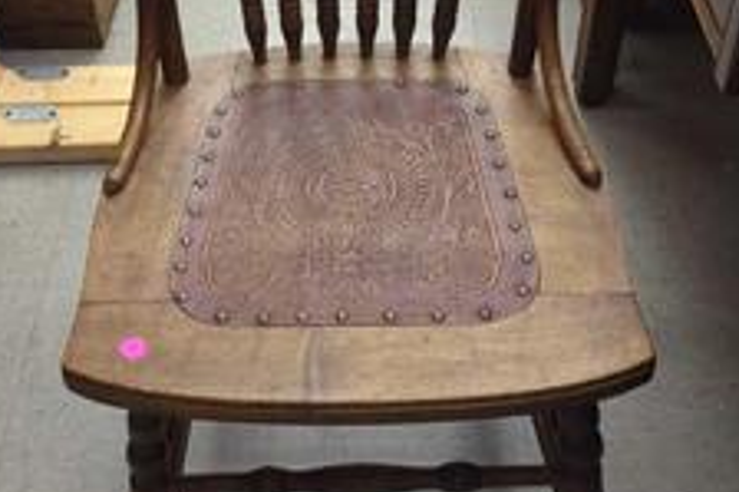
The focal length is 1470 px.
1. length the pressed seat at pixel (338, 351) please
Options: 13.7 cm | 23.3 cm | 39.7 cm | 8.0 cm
39.7 cm
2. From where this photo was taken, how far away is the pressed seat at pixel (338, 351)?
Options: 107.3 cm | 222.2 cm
107.3 cm
